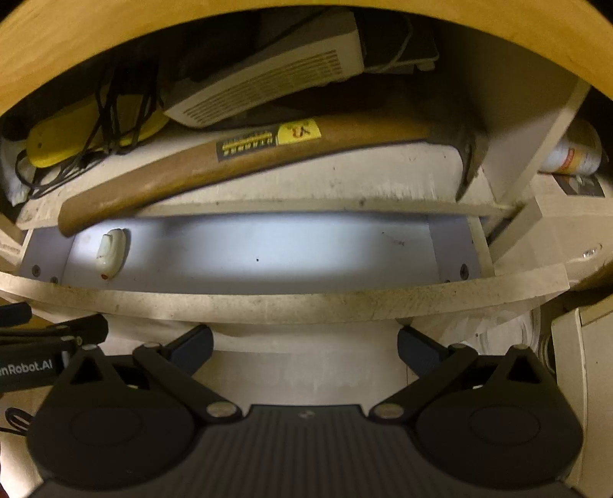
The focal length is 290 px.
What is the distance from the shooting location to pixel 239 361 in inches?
8.56

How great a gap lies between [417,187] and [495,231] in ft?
0.275

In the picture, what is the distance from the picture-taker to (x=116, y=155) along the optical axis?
0.670 ft

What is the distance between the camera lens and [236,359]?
218mm

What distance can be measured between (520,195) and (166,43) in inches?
11.74

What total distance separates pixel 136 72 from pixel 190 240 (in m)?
0.169

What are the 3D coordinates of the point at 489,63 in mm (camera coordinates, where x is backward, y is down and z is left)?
(-134, -141, -132)

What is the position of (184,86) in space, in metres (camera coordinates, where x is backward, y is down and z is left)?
(-0.171, -0.131, 0.091)

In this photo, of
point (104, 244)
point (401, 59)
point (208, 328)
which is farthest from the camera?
point (104, 244)

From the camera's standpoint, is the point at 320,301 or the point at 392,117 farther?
the point at 392,117

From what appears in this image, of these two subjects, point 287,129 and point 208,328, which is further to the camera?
point 287,129

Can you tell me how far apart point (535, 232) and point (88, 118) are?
1.143 feet

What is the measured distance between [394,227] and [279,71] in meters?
0.174

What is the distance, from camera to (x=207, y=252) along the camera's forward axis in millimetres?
258

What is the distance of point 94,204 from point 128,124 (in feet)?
0.248

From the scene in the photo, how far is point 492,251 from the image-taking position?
0.187 m

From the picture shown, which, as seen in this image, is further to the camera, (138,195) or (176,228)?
(176,228)

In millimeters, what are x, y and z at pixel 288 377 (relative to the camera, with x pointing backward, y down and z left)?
(-211, 92, 13)

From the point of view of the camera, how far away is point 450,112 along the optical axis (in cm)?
18.0

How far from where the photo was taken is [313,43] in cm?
13.1

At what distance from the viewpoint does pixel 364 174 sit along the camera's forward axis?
180 millimetres

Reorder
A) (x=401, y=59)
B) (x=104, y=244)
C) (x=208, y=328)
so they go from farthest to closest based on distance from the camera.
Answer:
(x=104, y=244)
(x=401, y=59)
(x=208, y=328)

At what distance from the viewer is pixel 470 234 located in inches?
7.03
